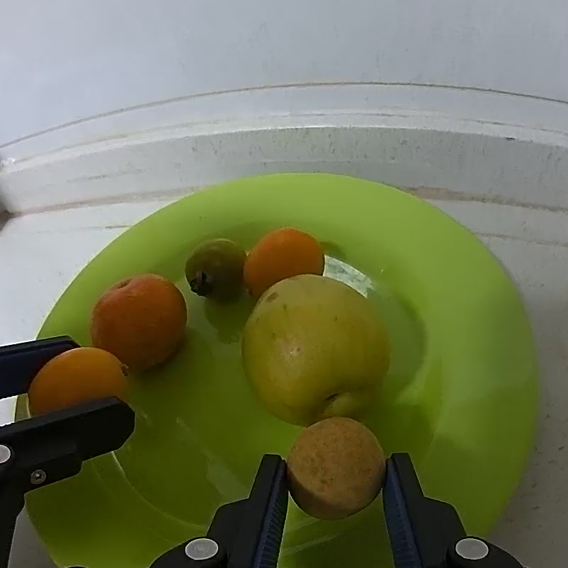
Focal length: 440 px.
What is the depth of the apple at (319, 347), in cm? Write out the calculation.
True span ≈ 4.8 cm
Opposite edges: (242, 359), (388, 337)
Span in the image = √((388 − 242)² + (359 − 337)²) = 148 px
Depth = focal length × true span ÷ span in the image = 440 × 4.8 ÷ 148 = 14.3 cm
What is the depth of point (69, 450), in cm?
10.4
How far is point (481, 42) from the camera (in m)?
0.166
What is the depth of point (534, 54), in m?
0.164
